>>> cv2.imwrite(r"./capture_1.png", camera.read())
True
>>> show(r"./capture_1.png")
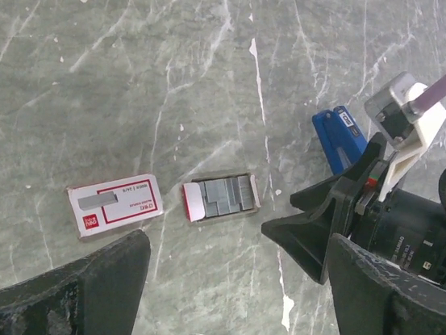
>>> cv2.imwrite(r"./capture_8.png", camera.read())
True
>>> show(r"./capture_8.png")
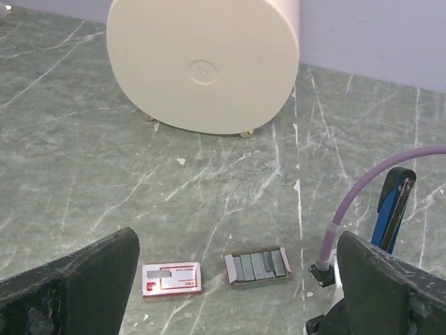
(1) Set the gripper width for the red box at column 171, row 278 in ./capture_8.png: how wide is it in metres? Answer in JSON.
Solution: {"estimate_m": 0.036}
